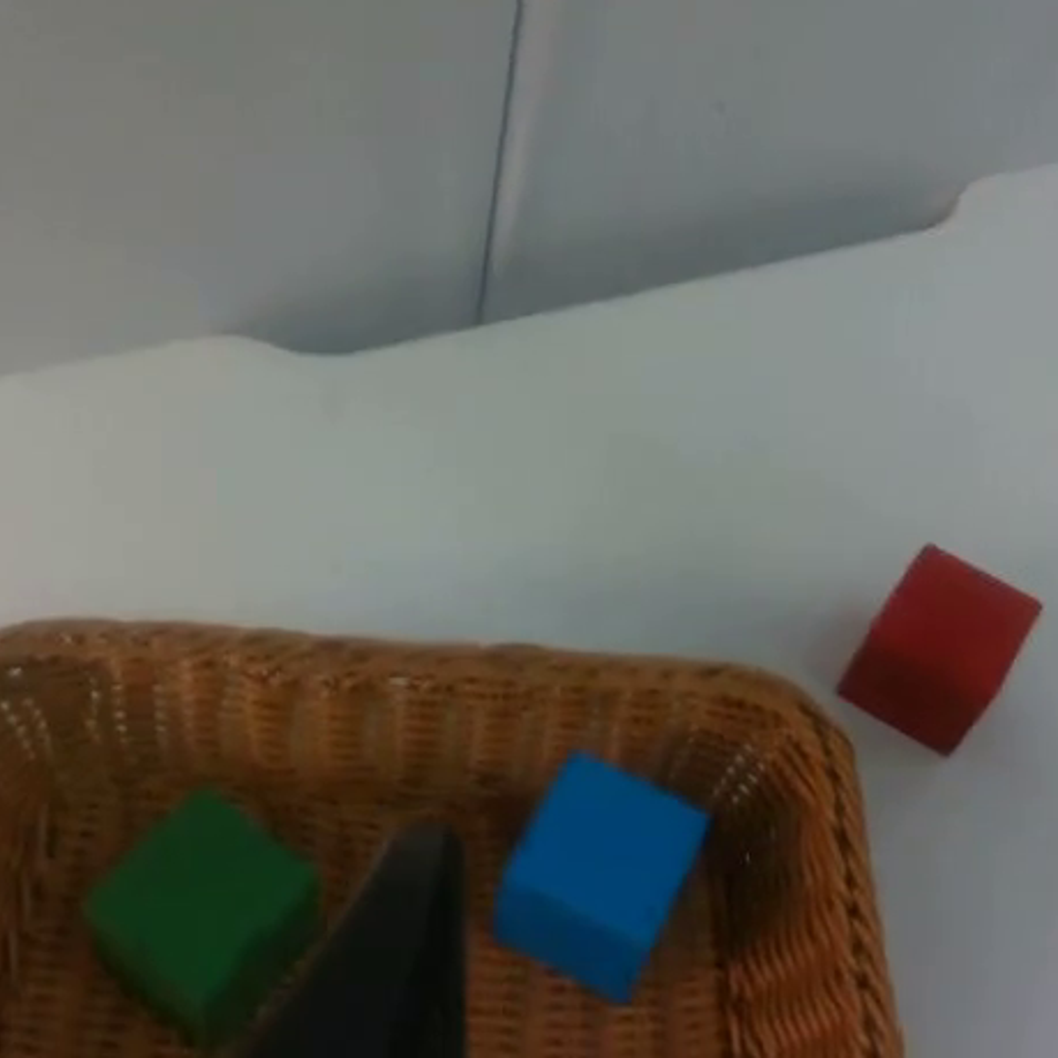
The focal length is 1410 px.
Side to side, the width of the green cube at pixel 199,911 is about 62 millimetres.
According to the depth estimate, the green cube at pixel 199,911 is 404 millimetres from the camera.
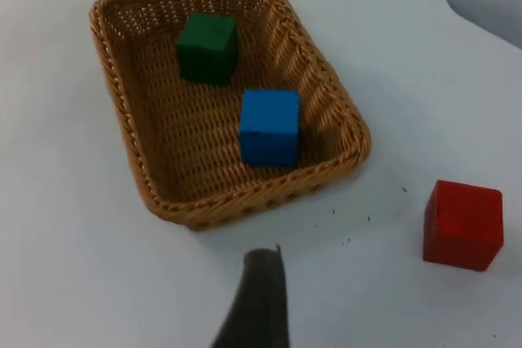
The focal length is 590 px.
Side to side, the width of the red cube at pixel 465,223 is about 61 millimetres.
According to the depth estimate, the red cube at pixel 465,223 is 453 millimetres from the camera.
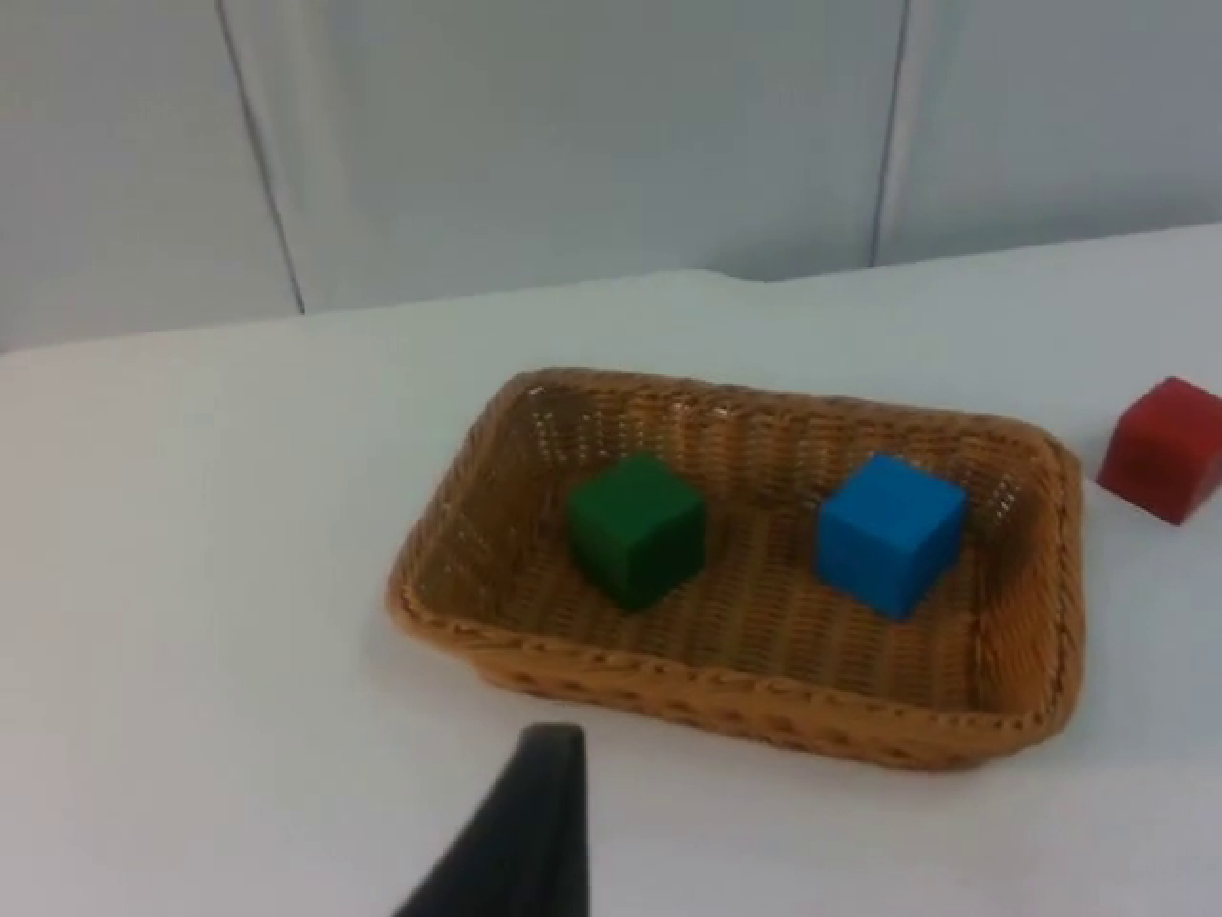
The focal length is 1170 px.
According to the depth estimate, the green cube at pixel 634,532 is 536 millimetres from the camera.
